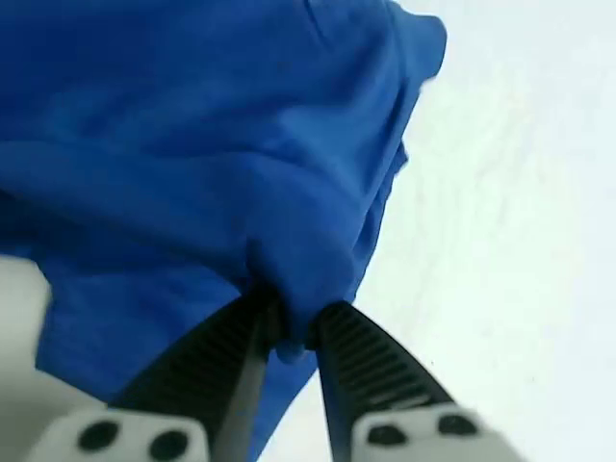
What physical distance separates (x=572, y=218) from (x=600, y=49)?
0.087 m

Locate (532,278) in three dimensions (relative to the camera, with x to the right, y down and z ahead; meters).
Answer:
(0.118, 0.028, 0.225)

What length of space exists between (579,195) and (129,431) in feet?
0.768

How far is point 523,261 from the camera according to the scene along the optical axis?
0.734 feet

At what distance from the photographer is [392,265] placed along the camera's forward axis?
0.706 ft

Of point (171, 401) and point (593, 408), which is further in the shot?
point (593, 408)

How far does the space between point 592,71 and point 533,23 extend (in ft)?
0.131

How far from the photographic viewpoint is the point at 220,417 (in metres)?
0.080

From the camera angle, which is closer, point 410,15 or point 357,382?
point 357,382

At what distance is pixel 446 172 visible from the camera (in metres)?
0.215

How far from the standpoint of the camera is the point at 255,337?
0.107m

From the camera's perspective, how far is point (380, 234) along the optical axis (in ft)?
0.699

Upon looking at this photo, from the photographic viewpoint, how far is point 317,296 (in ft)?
0.431

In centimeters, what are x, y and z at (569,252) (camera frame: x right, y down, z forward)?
(13.8, 1.5, 22.7)

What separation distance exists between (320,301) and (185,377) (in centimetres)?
5.1

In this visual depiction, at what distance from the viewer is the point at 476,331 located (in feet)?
0.733
